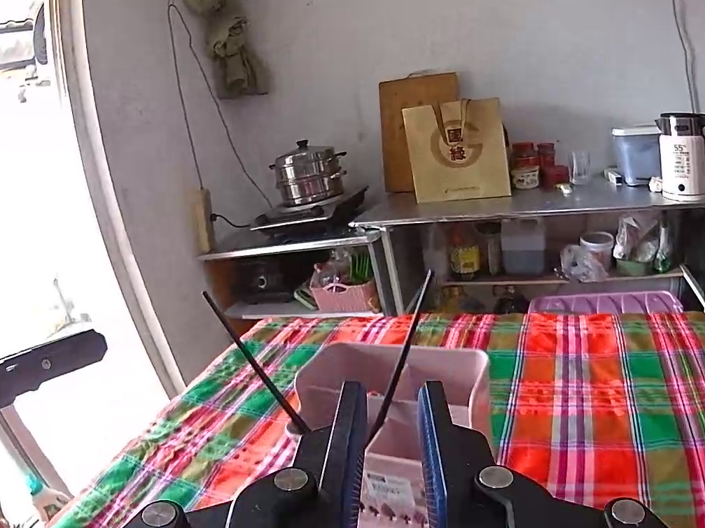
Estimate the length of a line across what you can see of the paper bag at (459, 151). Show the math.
Real span ≈ 30.1 cm
Opposite edges: (410, 158), (504, 145)
Apparent span = √((504 - 410)² + (158 - 145)²) = 95 px
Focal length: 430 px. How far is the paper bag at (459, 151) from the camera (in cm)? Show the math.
Depth = focal length × real span / apparent span = 430 × 30.1 / 95 = 136.2 cm
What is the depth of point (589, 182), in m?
1.319
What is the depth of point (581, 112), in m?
1.345
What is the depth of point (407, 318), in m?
0.693
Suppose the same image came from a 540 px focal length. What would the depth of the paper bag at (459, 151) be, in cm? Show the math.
Depth = focal length × real span / apparent span = 540 × 30.1 / 95 = 171.1 cm
